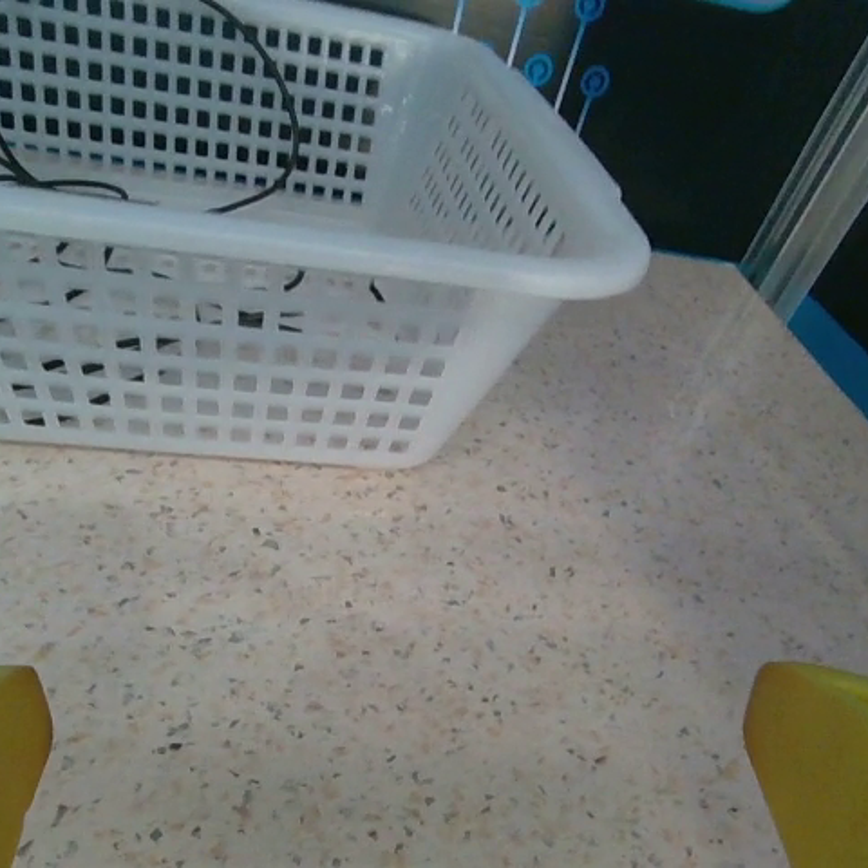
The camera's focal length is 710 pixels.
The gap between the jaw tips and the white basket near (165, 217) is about 11 centimetres.
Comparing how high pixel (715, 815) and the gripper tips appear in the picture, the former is lower.
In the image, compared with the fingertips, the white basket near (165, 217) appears higher.
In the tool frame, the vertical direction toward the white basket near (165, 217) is up.
